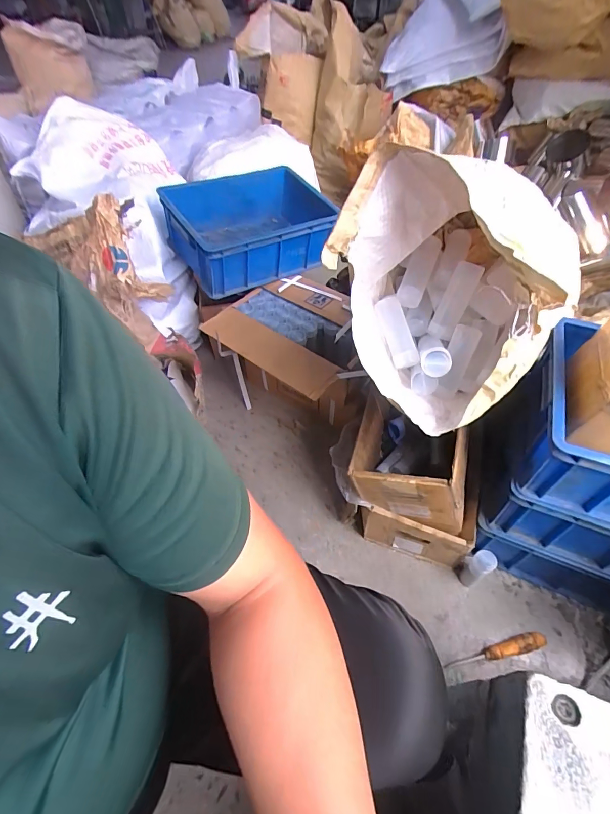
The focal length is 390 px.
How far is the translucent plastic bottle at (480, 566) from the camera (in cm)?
77.7
